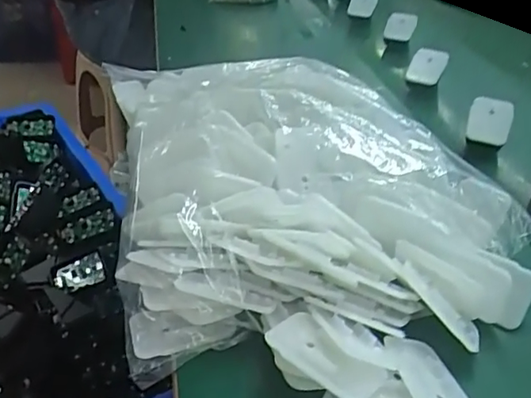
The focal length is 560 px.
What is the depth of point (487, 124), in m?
0.580
